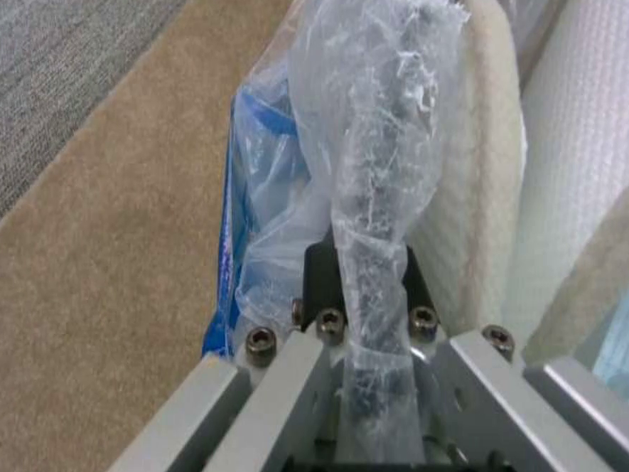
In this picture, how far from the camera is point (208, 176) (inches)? About 18 inches from the camera.
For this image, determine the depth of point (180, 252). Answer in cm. Maybe 42 centimetres.
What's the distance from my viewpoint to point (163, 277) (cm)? It's about 40 centimetres away.
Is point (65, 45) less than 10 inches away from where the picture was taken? no
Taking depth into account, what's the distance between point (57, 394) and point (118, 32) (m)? 0.41 metres or so.
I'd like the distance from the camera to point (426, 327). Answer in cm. 10 centimetres or so.
